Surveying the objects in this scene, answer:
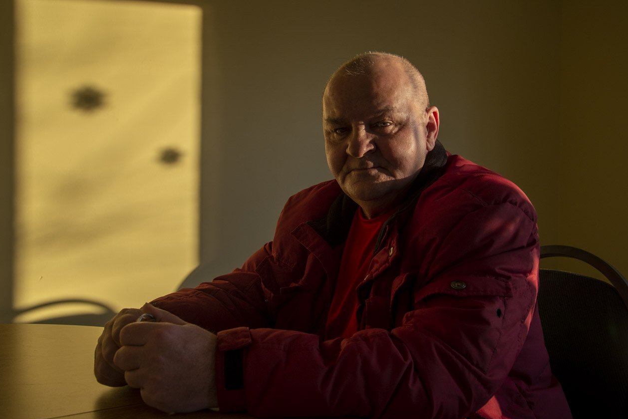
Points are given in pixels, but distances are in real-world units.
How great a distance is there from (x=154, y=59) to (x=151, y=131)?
33cm

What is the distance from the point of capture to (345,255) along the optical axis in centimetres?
140

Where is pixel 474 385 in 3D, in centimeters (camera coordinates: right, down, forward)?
(24, 26, 87)

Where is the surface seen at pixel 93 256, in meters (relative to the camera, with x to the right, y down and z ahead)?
(-0.96, 0.20, 2.55)

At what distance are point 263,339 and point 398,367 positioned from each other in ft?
0.64

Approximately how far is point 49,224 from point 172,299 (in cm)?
146

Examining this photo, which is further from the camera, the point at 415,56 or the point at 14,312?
the point at 415,56

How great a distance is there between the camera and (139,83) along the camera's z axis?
261 cm

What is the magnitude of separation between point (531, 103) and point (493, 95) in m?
0.28

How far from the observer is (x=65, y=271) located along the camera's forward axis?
2.50 metres

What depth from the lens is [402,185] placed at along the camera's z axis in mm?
1312

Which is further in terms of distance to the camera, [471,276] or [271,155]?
[271,155]

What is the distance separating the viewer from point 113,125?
8.42ft

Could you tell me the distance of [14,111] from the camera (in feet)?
7.87

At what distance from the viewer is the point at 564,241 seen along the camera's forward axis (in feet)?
11.8

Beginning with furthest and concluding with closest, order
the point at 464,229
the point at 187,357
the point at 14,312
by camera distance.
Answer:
the point at 14,312 → the point at 464,229 → the point at 187,357

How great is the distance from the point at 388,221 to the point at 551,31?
2982 millimetres

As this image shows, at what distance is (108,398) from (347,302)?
1.83 ft

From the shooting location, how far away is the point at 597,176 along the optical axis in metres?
3.36

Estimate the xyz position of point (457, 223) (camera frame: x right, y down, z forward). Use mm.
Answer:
(255, 25, 1031)

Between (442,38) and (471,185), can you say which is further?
(442,38)

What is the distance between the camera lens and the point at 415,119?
131cm

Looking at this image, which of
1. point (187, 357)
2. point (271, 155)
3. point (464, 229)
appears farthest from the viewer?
point (271, 155)
